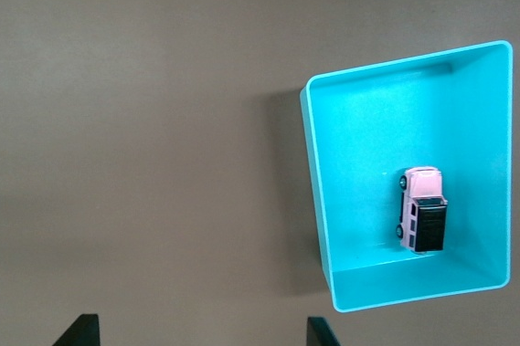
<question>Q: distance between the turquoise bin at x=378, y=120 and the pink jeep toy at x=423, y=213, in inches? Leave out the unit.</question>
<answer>5.5</answer>
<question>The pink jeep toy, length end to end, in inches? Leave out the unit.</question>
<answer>4.6</answer>
